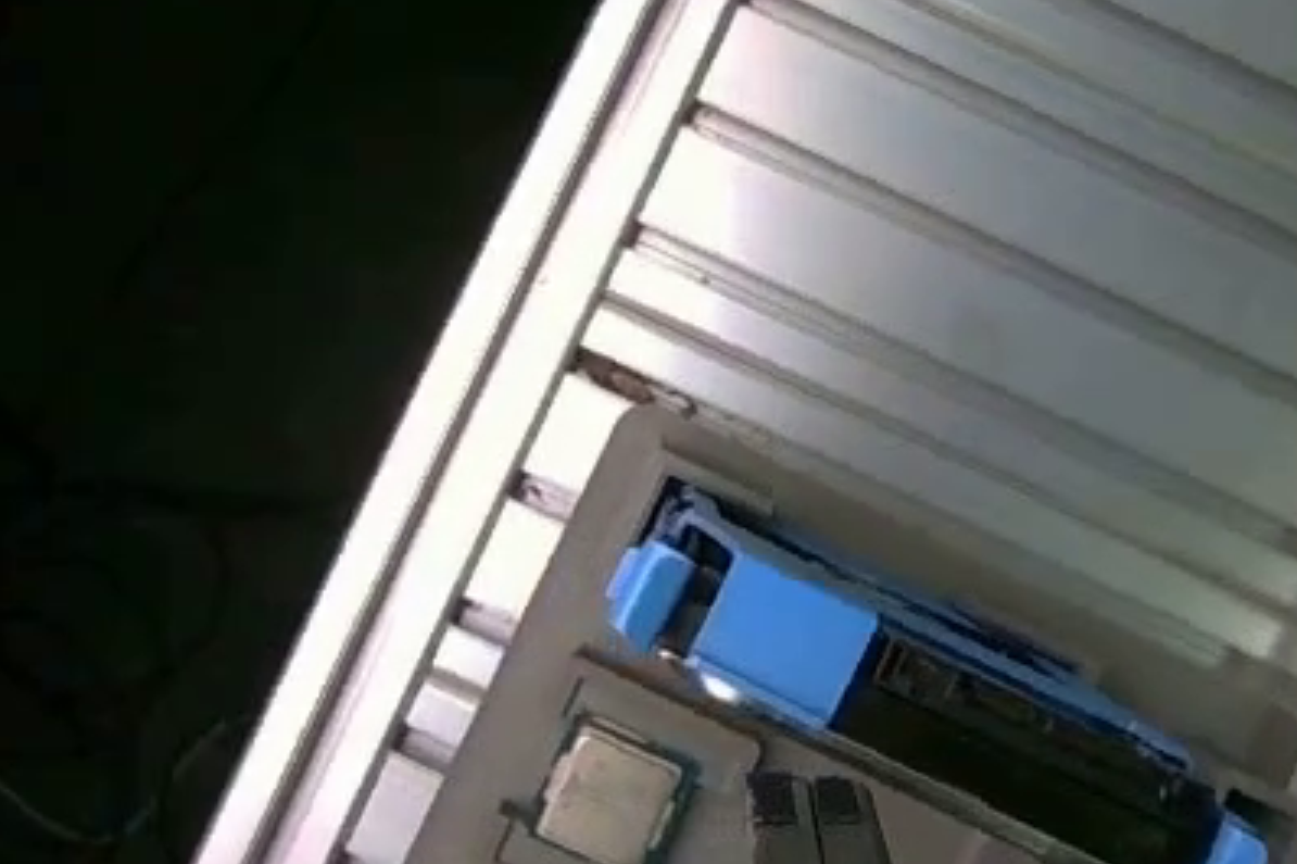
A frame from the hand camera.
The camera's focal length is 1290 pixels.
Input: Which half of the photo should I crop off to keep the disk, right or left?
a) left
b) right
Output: a)
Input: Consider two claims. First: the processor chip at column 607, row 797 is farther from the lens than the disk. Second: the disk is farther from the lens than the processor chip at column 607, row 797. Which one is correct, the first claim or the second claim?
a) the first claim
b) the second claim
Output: a)
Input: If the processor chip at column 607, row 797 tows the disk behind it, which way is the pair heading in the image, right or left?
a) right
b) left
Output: b)
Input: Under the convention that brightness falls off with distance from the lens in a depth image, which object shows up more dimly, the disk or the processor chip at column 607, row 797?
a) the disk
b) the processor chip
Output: b)
